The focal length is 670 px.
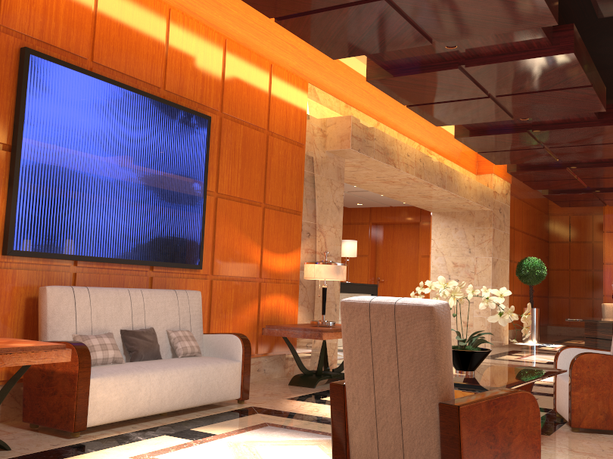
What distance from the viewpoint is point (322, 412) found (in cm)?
544

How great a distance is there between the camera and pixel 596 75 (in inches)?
290

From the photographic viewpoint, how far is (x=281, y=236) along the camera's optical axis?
24.5 ft

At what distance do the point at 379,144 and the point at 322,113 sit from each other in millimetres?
1032

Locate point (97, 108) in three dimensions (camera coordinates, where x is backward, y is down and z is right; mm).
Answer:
(-5235, -938, -1619)

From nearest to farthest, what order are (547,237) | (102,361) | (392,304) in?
1. (392,304)
2. (102,361)
3. (547,237)

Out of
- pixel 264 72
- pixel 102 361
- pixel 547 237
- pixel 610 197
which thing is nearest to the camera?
pixel 102 361

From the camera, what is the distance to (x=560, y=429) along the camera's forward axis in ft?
16.7

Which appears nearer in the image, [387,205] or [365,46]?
[365,46]

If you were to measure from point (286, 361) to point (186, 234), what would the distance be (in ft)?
7.49

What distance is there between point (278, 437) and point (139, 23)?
3573 mm

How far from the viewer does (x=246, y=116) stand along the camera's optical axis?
695cm

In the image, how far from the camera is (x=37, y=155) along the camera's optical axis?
4780mm

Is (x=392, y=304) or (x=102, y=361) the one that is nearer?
(x=392, y=304)

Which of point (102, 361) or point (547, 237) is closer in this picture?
point (102, 361)

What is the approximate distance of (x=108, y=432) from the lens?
4430mm

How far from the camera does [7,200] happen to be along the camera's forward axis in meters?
4.63

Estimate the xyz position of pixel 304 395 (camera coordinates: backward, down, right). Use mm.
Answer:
(-6307, 1554, -16)

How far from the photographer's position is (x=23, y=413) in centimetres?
445

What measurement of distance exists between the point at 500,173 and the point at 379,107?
515cm

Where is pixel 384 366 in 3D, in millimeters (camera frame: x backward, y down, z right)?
(-2785, 569, 326)

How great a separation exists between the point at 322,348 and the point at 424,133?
18.4 ft

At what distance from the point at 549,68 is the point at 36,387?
213 inches
